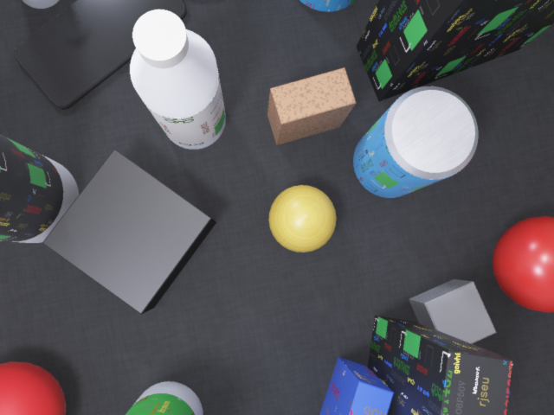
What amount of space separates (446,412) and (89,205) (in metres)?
0.291

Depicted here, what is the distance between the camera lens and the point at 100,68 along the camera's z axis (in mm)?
471

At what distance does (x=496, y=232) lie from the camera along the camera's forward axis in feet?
1.584

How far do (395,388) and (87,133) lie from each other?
33.5 centimetres

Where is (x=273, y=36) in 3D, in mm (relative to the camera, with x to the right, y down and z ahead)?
(-4, -159, 490)

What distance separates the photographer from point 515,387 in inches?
18.51

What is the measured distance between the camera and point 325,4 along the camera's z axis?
0.476 metres

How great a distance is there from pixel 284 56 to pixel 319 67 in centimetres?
3.4

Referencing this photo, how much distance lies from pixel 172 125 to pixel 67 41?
16.0 centimetres

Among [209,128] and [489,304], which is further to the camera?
[489,304]

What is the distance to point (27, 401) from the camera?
0.388 metres

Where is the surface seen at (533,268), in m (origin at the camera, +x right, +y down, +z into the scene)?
(0.201, 0.048, 0.413)

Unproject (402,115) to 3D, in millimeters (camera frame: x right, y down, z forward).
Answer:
(86, -63, 363)

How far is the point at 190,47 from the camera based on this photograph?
1.063 ft

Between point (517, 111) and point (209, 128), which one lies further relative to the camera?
point (517, 111)

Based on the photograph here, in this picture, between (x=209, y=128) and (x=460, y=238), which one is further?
(x=460, y=238)

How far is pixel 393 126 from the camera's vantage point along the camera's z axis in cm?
36.1

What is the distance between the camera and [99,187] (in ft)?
1.353

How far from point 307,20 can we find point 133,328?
321 millimetres

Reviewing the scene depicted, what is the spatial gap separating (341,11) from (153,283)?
0.987ft

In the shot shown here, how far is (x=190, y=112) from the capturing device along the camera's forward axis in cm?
36.3
